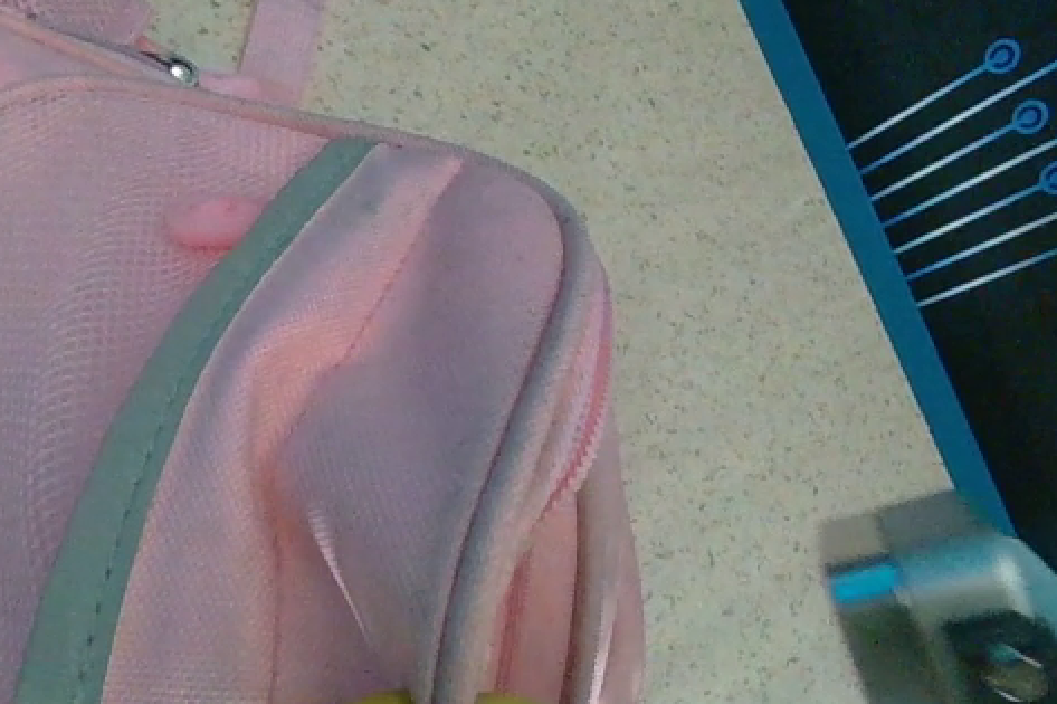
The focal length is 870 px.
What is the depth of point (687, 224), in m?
0.45
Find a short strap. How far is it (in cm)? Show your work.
Position in the image: (282, 39)
Opposite edges: (251, 18), (318, 35)
Apparent size = sqrt((318 - 251)**2 + (35 - 18)**2) = 69 px
True size ~ 2.9 cm
Distance = focal length * true size / apparent size = 870 * 2.9 / 69 = 36.6 cm
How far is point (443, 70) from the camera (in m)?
0.40
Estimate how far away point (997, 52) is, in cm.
47.5
